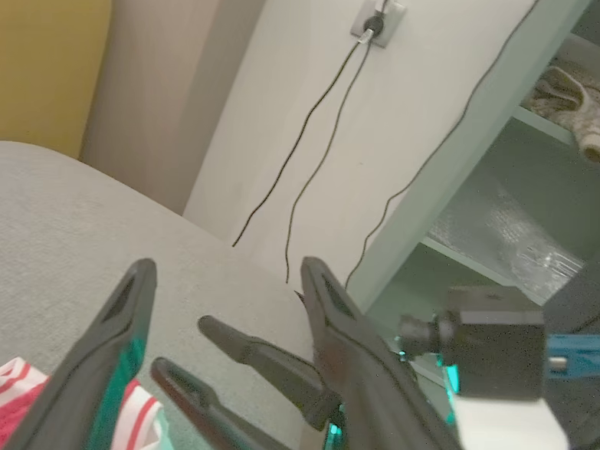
Input: How much farther away does the surface at 294,224 sit than the surface at 461,22? Reply in plain English.
Output: That's about 195 mm.
Input: what's the real distance the surface at 294,224 to the surface at 205,165
Reply in plain English.
Output: Looks like 298 mm.
Input: What depth would a depth sensor at the camera report for the surface at 100,337? Reply in plain English.
Output: The surface at 100,337 sits about 70 mm away.
Input: What's the straight distance from the surface at 197,34 over to the surface at 100,337? Reply in plain English.
Output: Best guess: 736 mm.
Input: how much deeper in the frame is the surface at 205,165 than the surface at 271,285
Reply in plain English.
Output: About 571 mm further away.
Input: Work out how far the surface at 316,224 is from the camera's viewpoint. Reply in plain English.
Output: Estimated at 1042 mm.
